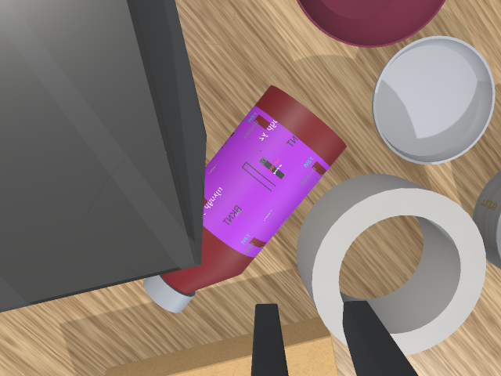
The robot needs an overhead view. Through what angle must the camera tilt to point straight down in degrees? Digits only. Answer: 13
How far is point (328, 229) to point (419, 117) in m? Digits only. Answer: 0.10
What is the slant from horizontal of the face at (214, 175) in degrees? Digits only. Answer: 56
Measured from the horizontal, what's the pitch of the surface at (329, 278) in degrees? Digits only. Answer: 0
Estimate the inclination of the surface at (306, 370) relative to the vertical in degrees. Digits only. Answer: 90
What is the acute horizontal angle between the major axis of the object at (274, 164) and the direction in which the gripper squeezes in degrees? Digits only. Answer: 49
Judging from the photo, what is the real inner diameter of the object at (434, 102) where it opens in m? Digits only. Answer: 0.08
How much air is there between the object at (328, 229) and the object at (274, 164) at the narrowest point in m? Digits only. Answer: 0.02
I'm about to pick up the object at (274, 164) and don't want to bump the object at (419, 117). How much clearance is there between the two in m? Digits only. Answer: 0.03
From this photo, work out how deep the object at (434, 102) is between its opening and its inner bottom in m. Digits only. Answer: 0.01
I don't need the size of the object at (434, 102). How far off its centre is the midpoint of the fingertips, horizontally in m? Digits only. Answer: 0.13
